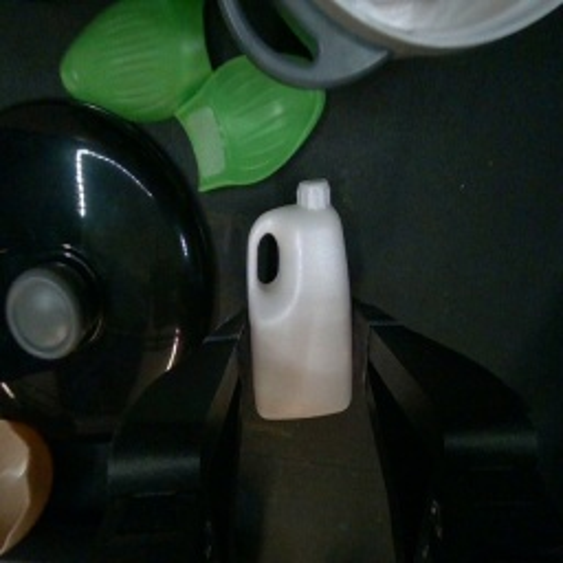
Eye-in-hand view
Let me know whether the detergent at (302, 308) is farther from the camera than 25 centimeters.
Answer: No
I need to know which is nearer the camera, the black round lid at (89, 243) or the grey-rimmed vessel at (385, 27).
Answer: The grey-rimmed vessel
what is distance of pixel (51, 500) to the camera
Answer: ~17.4 centimeters
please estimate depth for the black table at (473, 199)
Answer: ~15.0 centimeters
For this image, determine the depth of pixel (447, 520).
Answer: ~7.3 centimeters
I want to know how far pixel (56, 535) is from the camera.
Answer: ~16.2 centimeters
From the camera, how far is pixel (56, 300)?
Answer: ~12.4 centimeters
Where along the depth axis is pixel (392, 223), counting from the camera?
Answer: ~15.2 centimeters
